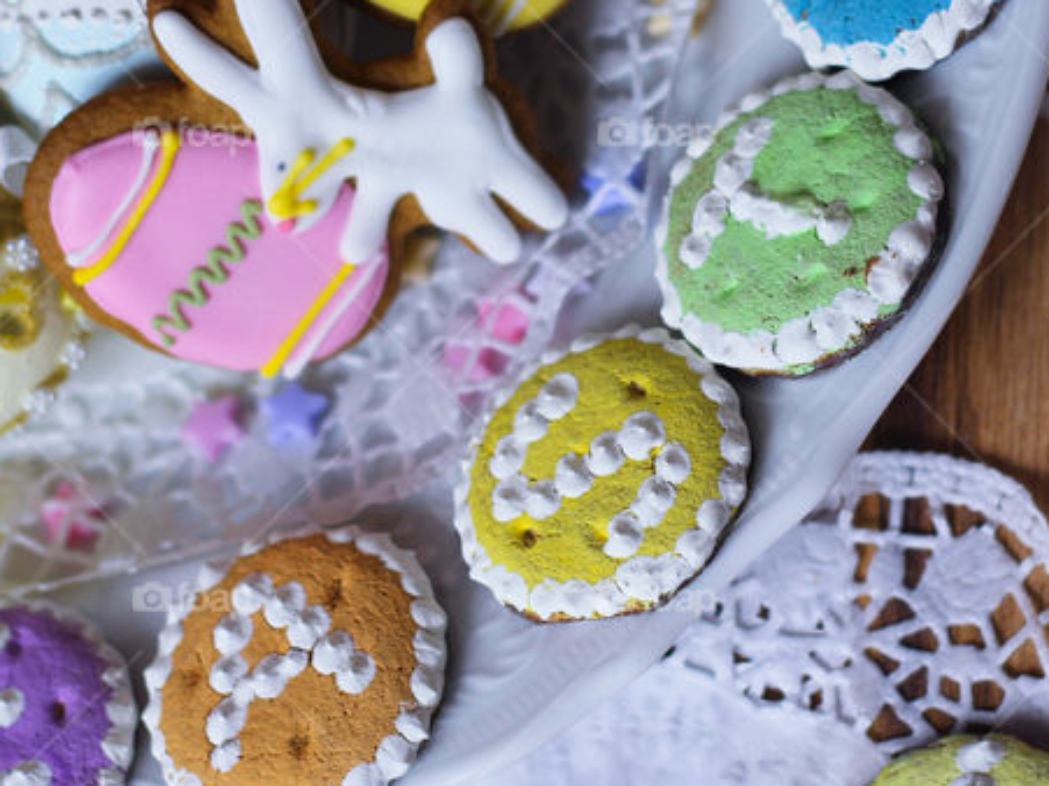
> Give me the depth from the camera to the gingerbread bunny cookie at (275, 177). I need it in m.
Looks like 0.391 m.
